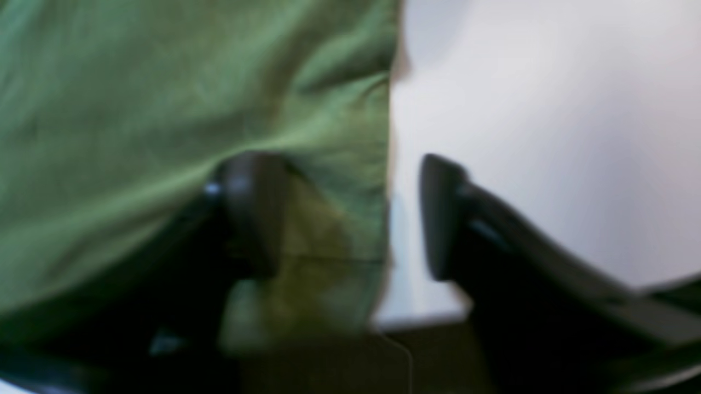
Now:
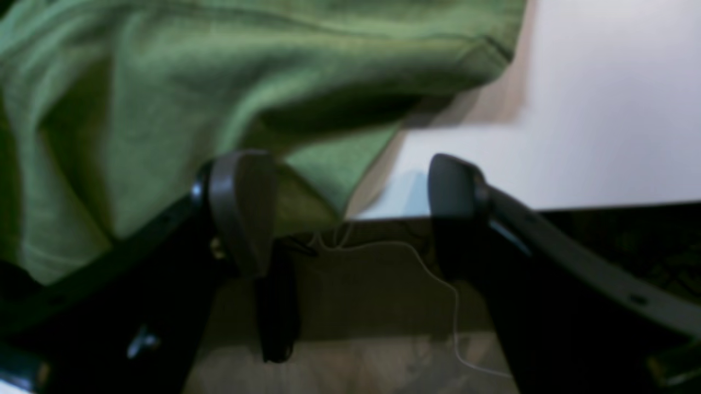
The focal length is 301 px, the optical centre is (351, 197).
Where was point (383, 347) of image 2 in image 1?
out of view
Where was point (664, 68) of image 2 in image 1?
[531, 188]
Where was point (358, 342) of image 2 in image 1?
out of view
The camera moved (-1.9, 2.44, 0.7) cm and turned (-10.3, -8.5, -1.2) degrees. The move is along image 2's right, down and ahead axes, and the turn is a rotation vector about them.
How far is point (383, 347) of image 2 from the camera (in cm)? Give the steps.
Same point in image 1: out of view, so can't triangulate
Depth by eye: about 81.3 cm
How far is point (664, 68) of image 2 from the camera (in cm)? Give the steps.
Same point in image 1: (531, 188)
Lens distortion: too large to triangulate
Depth by eye: about 11.4 cm
